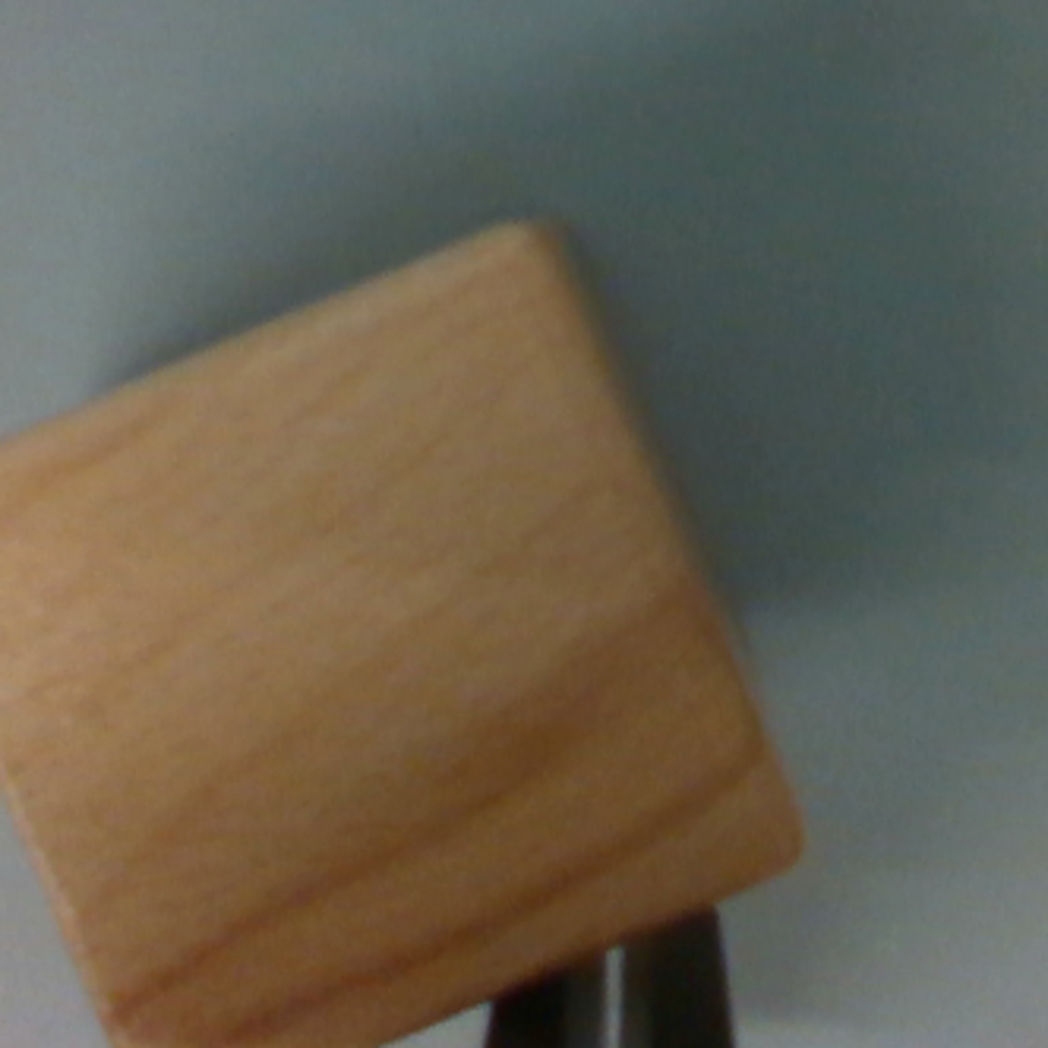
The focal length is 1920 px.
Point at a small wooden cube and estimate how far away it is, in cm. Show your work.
Position in the image: (329, 629)
Edges: (17, 816), (683, 528)
Size in the image = sqrt((683 - 17)^2 + (816 - 528)^2) = 726 px
Real size: about 4.3 cm
Depth = focal length * real size / size in the image = 1920 * 4.3 / 726 = 11.4 cm
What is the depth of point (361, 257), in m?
0.159
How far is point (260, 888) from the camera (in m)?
0.116
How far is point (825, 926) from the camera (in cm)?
16.3
